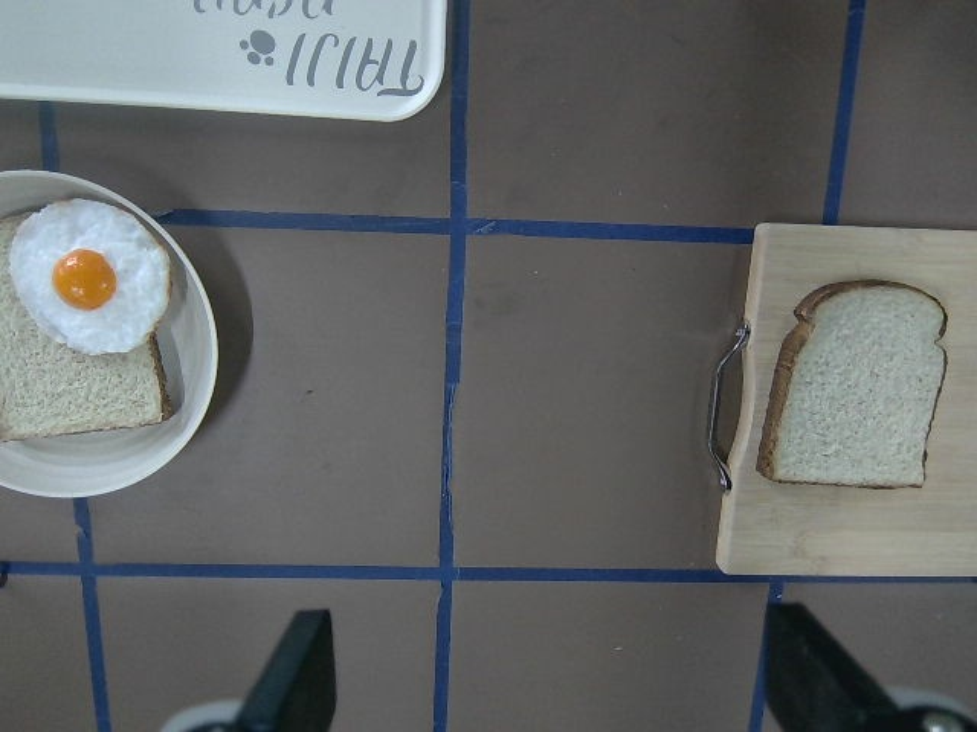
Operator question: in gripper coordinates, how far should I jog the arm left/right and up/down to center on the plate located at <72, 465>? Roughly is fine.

To center the plate located at <72, 465> on the tool axis, the gripper moves 279 mm left and 38 mm down.

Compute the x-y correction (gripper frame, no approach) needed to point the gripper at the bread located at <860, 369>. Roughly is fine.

Getting the TCP in line with the bread located at <860, 369> takes 219 mm right and 23 mm up.

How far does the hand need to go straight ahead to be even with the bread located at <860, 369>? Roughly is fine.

Looking down the gripper's axis, the fingertips are behind the bread located at <860, 369> by 291 mm.

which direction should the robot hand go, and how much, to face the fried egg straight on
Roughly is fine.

The horizontal and vertical correction to target the fried egg is 244 mm left and 85 mm up.

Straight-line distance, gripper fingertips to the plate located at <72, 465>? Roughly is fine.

The plate located at <72, 465> is located 402 mm from the end effector's fingertips.

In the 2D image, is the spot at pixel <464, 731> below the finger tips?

Yes.

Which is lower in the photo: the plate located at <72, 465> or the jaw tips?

The jaw tips are lower in the photo.

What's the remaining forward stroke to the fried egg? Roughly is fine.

The fried egg lies ahead of the gripper tips, along the gripper axis, by 257 mm.

